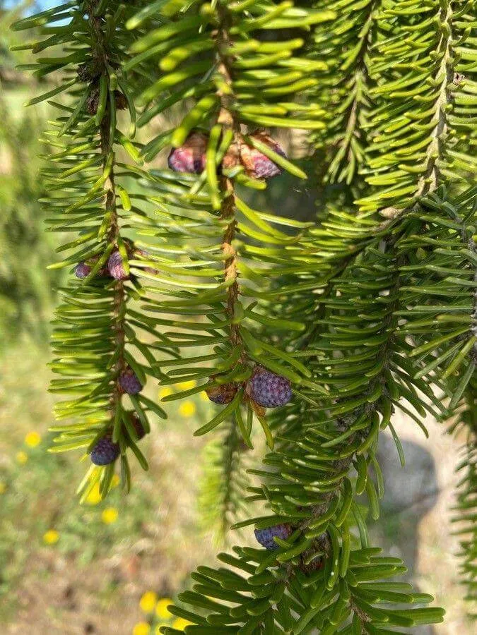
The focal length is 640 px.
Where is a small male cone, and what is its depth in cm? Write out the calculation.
Location: (261, 159)
Endpoints: (260, 132), (261, 178)
Size in pixels = √((261 - 260)² + (178 - 132)²) = 46 px
True size ≈ 1.1 cm
Distance = focal length × true size / size in pixels = 640 × 1.1 / 46 = 15.3 cm
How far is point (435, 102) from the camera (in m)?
0.206
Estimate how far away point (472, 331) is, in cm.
17.9
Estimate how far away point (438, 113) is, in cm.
20.6
